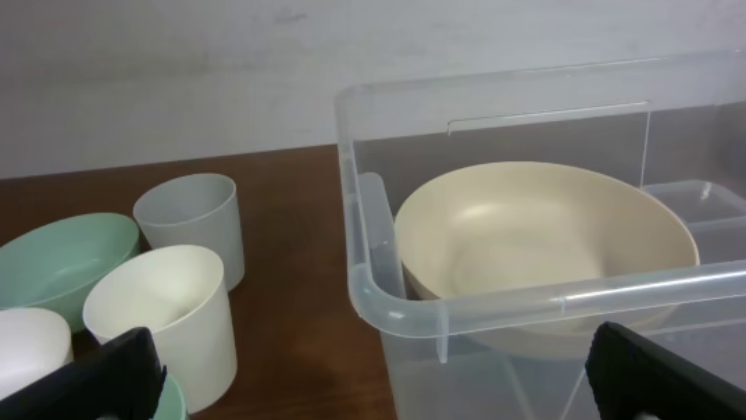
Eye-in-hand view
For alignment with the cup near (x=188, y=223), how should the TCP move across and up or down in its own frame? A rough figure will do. left: 14cm, down: 9cm
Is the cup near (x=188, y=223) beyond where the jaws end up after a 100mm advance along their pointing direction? yes
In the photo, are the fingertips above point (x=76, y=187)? no
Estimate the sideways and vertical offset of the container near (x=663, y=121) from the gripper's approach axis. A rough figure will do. right: 27cm, down: 6cm
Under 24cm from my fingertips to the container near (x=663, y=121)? no
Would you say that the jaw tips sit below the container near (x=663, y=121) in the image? yes
